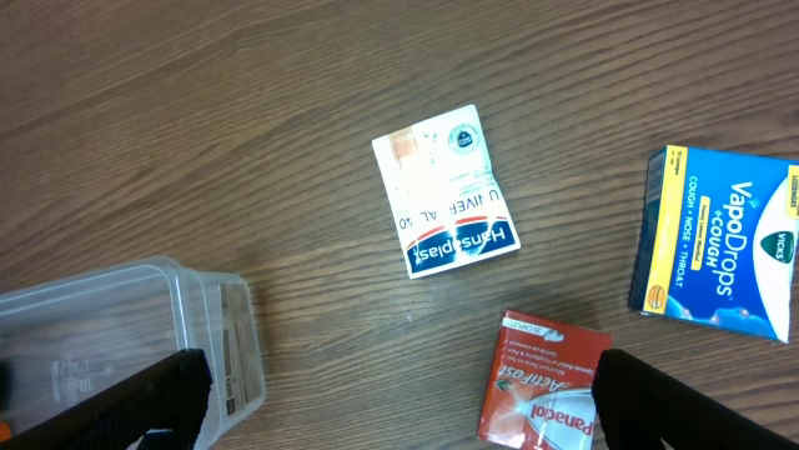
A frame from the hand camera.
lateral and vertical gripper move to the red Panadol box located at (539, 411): Right: 9.2 cm and down: 14.8 cm.
